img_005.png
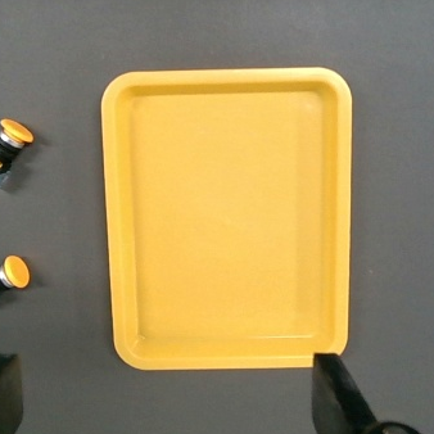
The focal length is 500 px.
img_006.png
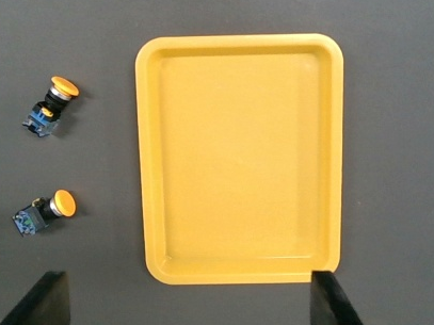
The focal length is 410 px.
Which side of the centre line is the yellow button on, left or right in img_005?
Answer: left
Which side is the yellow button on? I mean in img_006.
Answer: left
